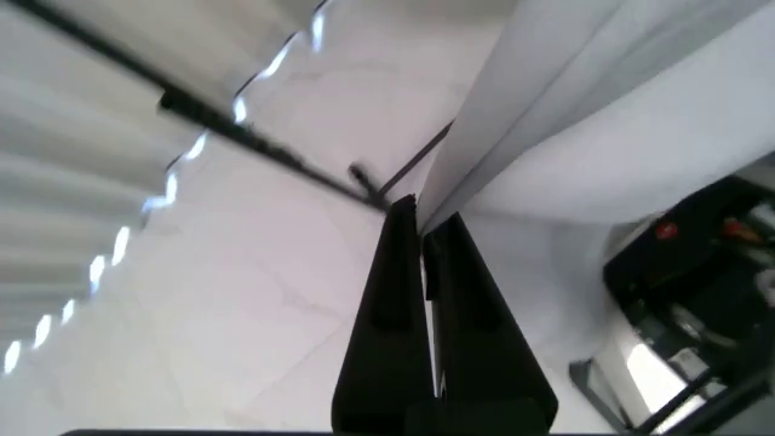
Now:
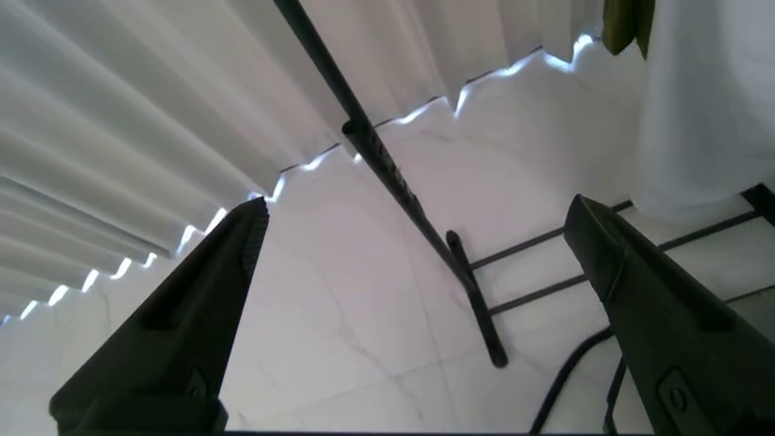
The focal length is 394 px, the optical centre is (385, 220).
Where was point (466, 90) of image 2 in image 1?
[320, 15]
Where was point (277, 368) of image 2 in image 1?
[242, 356]
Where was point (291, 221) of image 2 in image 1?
[197, 213]
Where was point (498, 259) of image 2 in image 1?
[405, 174]
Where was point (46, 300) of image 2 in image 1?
out of view
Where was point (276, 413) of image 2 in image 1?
[258, 394]
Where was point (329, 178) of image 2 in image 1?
[218, 158]
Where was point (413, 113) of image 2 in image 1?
[275, 59]
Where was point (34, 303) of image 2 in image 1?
out of view
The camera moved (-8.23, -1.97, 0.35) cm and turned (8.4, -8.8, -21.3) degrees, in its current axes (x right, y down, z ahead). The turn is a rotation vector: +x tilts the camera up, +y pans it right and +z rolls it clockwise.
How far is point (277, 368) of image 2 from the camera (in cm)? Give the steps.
Same point in image 1: (242, 356)
Lens distortion: small
Without the rotation = (242, 356) rotated by (-8.4, 8.8, 21.3) degrees = (251, 362)
Disparity in x = 251 - 277 = -26 px
Pixels from centre = 251 - 385 = -134 px
Depth = (focal length · move right - pixels from centre · move ahead) / disparity = (394 · (-8.23) - (-134) · 0.35) / (-26) = (-3242.62 - (-46.9)) / (-26) = -3195.72 / (-26) = 122.9 cm
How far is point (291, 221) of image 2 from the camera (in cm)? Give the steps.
Same point in image 1: (197, 213)
Lens distortion: small
Without the rotation = (197, 213) rotated by (-8.4, 8.8, 21.3) degrees = (270, 215)
Disparity in x = 270 - 291 = -21 px
Pixels from centre = 270 - 385 = -115 px
Depth = (focal length · move right - pixels from centre · move ahead) / disparity = (394 · (-8.23) - (-115) · 0.35) / (-21) = (-3242.62 - (-40.25)) / (-21) = -3202.37 / (-21) = 152.5 cm
